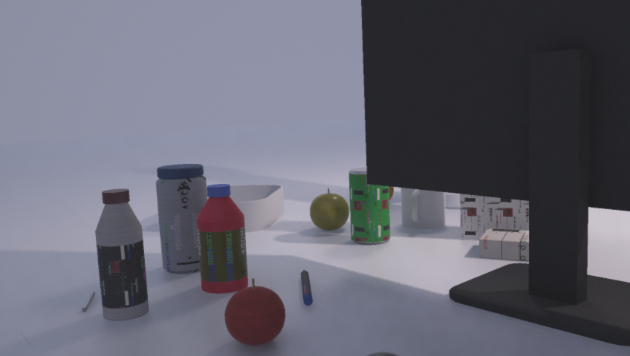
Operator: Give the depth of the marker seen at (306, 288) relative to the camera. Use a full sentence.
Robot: Along the camera's viewing axis, the marker seen at (306, 288) is 732 mm out.
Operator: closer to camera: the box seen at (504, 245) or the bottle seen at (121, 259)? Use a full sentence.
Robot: Between the box seen at (504, 245) and the bottle seen at (121, 259), the lens is nearest to the bottle.
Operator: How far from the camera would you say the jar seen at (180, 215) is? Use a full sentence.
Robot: The camera sees the jar seen at (180, 215) at a depth of 839 mm.
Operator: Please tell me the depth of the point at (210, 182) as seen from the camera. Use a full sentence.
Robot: From the lens, the point at (210, 182) is about 1850 mm away.
